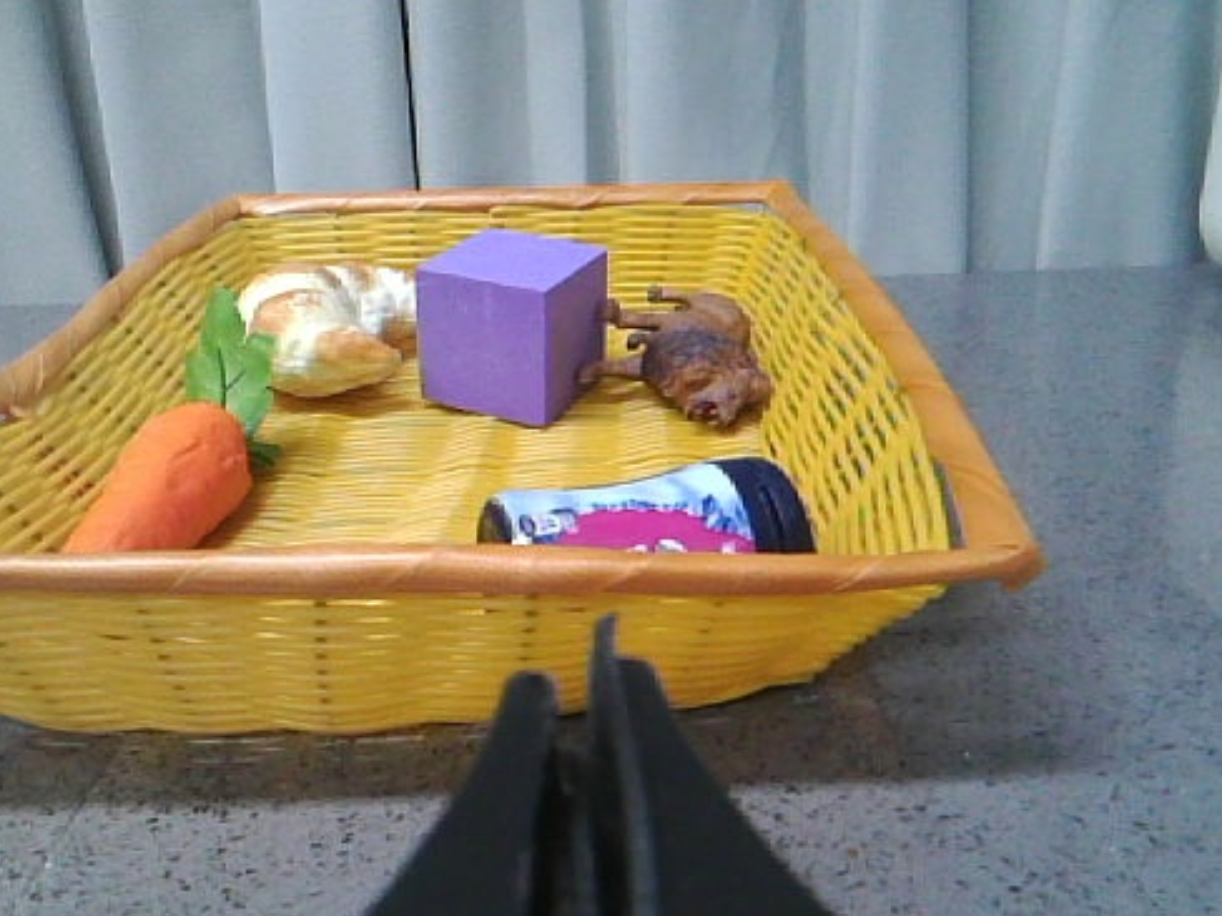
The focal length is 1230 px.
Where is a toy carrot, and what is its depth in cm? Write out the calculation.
Position in the image: (179, 478)
Edge pixels: (150, 422), (251, 482)
Apparent size = √((251 - 150)² + (482 - 422)²) = 117 px
True size ≈ 3.8 cm
Distance from the camera = focal length · true size / apparent size = 1230 · 3.8 / 117 = 39.9 cm
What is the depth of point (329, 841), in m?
0.274
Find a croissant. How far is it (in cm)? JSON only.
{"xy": [342, 317], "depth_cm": 51.9}
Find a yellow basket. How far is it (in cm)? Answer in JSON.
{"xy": [347, 611], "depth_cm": 26.1}
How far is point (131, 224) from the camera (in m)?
0.767
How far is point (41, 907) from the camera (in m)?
0.259
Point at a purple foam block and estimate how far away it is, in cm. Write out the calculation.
Position in the image: (508, 302)
Edge pixels: (417, 322), (603, 331)
Apparent size = √((603 - 417)² + (331 - 322)²) = 186 px
True size ≈ 7.7 cm
Distance from the camera = focal length · true size / apparent size = 1230 · 7.7 / 186 = 50.9 cm
